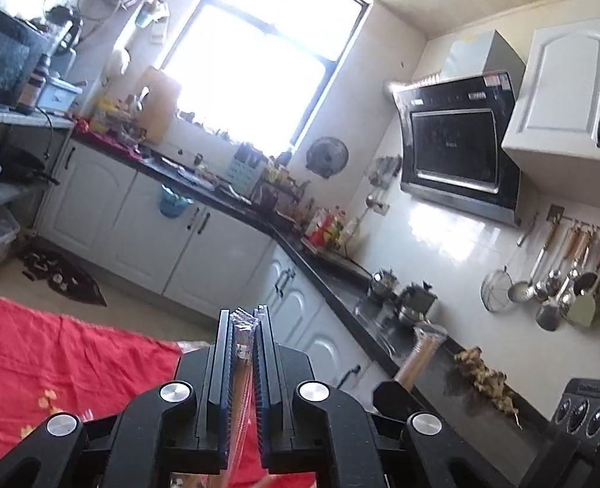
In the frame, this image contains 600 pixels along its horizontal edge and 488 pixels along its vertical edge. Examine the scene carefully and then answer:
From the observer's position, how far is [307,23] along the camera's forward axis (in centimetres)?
239.0

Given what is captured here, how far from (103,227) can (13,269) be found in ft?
1.790

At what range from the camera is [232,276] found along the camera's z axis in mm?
2002

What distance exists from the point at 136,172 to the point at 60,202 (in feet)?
1.521

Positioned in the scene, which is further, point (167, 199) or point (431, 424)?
point (167, 199)

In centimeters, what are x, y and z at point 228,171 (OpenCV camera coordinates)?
(-46.9, -48.3, 234.1)

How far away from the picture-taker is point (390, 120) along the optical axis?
2602 millimetres

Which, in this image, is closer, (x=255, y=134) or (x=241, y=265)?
(x=241, y=265)

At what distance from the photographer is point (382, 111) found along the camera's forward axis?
257.8cm

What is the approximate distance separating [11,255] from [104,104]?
111.3cm

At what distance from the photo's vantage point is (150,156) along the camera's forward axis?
197.2 cm

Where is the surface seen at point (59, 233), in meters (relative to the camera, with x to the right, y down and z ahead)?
(-1.302, -0.053, 1.662)

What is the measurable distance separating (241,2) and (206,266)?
192.3 centimetres

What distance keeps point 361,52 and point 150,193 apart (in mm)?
1885

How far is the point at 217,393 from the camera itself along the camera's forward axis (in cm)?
7.9

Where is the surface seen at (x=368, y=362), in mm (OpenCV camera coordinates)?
(188, 308, 910)

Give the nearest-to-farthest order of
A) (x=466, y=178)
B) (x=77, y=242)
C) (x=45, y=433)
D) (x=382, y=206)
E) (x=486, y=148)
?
(x=45, y=433), (x=486, y=148), (x=466, y=178), (x=77, y=242), (x=382, y=206)

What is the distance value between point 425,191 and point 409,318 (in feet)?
2.641

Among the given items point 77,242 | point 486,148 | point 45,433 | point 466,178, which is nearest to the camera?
point 45,433

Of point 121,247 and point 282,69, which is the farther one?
point 282,69

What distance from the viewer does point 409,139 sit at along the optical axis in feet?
6.196

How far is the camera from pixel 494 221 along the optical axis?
139.7 cm

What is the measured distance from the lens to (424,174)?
1.801 m
